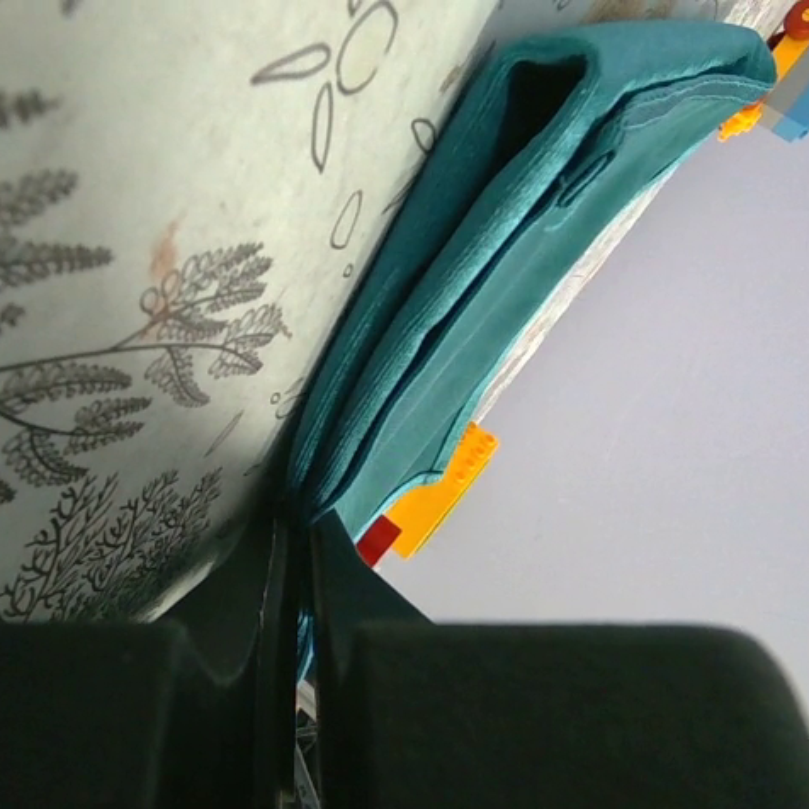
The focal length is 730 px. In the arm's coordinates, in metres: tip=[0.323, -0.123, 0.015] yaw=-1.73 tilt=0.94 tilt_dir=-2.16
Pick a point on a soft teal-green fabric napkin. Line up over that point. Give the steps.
Soft teal-green fabric napkin: pixel (590, 106)
Where the gripper would land: (300, 507)
Error right in the image ≈ 0.051 m
Error up in the image ≈ 0.072 m
Image right, in the arm's axes = (cos(yaw), sin(yaw)) = (cos(-1.73), sin(-1.73)) = (-0.159, -0.987)
Image up, in the arm's axes = (-sin(yaw), cos(yaw)) = (0.987, -0.159)
Move = error right * image right + error up * image up = 0.051 * (-0.159, -0.987) + 0.072 * (0.987, -0.159) = (0.063, -0.062) m
Target = tip + move = (0.323, -0.123) + (0.063, -0.062) = (0.386, -0.185) m
Length of the move = sqrt(0.063^2 + (-0.062)^2) = 0.088 m
Already lined up (within 0.02 m)? 0.088 >= 0.02, so no
